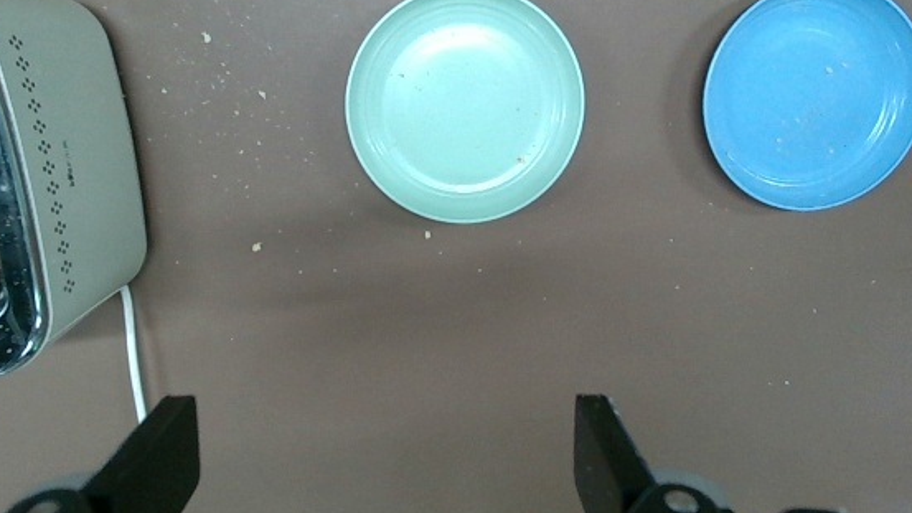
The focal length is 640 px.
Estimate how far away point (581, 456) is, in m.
0.140
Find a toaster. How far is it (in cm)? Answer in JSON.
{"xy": [12, 61], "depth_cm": 38.2}
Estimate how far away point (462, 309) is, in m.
0.586
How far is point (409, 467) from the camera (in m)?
0.610
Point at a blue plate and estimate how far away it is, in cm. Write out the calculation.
Pixel: (817, 81)
Endpoints: (731, 178), (899, 11)
Size in the image = √((899 - 731)² + (178 - 11)²) = 237 px
Actual size ≈ 19.7 cm
Depth = focal length × actual size / size in the image = 640 × 19.7 / 237 = 53.2 cm
